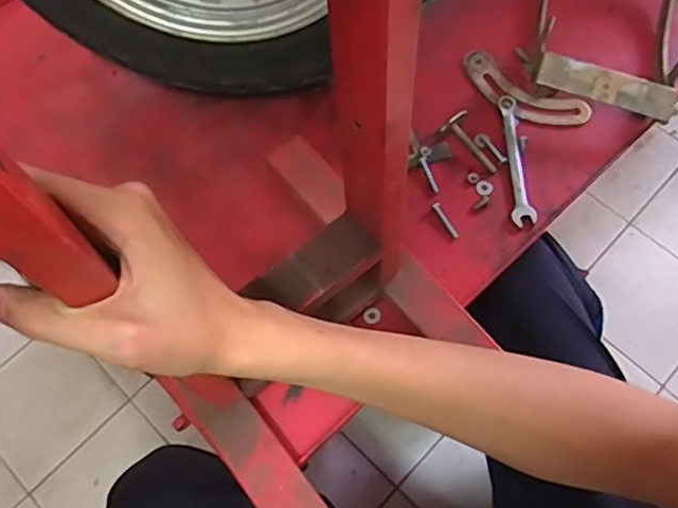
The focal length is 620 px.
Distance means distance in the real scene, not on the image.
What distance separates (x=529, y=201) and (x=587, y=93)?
113 mm

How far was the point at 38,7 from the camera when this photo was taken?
0.547 metres

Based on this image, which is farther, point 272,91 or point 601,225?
point 601,225

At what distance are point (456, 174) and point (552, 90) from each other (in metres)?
0.124

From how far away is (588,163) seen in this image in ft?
1.916

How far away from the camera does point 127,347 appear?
0.801ft

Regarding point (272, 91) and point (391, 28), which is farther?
point (272, 91)

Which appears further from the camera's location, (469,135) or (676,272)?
(676,272)

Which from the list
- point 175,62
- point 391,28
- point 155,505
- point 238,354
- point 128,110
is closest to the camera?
point 391,28

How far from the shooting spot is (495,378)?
0.329 metres

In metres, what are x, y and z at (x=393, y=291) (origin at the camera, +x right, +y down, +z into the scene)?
(0.044, 0.031, 0.503)

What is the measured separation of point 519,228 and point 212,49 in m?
0.322

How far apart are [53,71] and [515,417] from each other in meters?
0.601

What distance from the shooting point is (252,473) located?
1.473 ft

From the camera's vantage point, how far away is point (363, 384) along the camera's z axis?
314mm

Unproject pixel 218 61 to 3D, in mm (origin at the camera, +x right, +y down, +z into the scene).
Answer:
(-111, -177, 576)

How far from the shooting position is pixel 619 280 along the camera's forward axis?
1.058m

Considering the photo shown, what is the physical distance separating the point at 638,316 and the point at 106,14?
912 millimetres

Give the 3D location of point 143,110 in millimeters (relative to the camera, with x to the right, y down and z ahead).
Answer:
(-200, -146, 637)

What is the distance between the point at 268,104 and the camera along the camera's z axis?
0.619 m

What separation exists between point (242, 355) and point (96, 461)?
80.2 centimetres

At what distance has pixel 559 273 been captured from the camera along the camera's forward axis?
595 mm

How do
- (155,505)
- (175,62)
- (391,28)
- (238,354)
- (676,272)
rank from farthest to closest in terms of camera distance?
(676,272), (175,62), (155,505), (238,354), (391,28)
